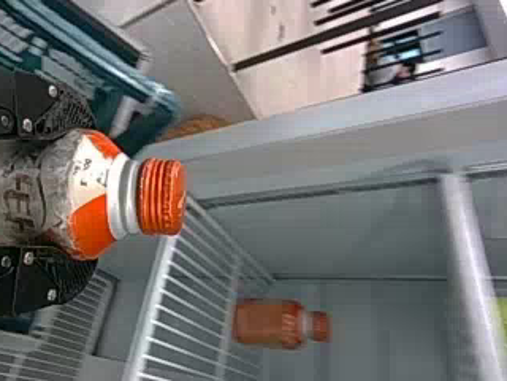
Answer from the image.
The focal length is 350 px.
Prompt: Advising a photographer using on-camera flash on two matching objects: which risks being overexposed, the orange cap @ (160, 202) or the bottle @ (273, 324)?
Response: the orange cap

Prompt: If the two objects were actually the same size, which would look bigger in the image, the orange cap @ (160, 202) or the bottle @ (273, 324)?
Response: the orange cap

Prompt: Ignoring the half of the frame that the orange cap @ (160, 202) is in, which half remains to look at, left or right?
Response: right

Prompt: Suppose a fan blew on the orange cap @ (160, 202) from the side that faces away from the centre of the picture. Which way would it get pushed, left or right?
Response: right

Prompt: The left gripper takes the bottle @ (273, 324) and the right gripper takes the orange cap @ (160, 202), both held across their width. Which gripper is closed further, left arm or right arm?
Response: right arm

